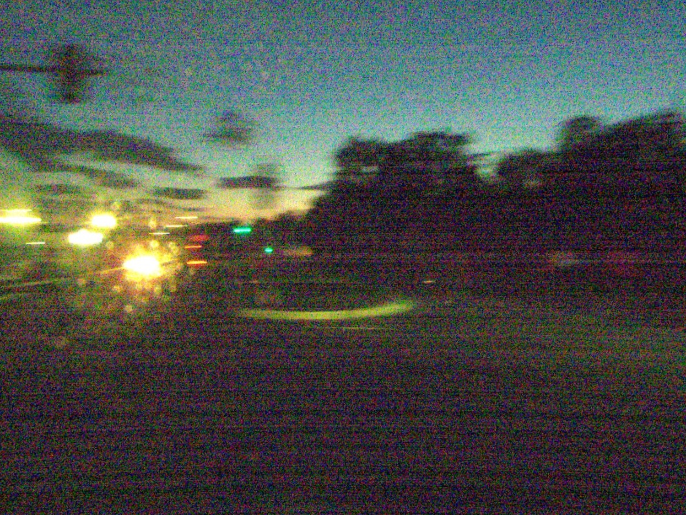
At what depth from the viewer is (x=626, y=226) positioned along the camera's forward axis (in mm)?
27560

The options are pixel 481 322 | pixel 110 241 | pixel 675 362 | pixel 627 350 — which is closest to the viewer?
pixel 675 362

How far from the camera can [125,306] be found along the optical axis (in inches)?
600

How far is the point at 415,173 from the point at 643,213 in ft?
64.4

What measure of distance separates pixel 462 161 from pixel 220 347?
38998 mm

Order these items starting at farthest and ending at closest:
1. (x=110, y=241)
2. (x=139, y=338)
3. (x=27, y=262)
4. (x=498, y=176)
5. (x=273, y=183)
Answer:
(x=110, y=241)
(x=498, y=176)
(x=27, y=262)
(x=273, y=183)
(x=139, y=338)

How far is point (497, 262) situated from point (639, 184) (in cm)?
1134

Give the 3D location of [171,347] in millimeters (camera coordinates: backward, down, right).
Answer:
(-8540, 1377, -2729)

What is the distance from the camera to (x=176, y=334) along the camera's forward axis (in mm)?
9771

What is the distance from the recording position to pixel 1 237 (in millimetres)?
53447

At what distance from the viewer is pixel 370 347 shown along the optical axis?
8409 mm

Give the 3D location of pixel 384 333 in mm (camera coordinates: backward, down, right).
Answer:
(-9726, 1318, 743)

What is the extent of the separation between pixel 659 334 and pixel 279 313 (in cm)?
753

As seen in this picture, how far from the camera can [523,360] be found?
24.8 ft

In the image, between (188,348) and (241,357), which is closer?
(241,357)

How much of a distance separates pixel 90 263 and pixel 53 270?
22.6 meters

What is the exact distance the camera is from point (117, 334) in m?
10.1

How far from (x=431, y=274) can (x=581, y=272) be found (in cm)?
1279

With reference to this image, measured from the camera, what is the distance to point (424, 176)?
43.0 m

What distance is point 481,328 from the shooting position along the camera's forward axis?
10515mm

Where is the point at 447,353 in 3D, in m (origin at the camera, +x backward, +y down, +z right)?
(-7.96, 1.36, 1.54)
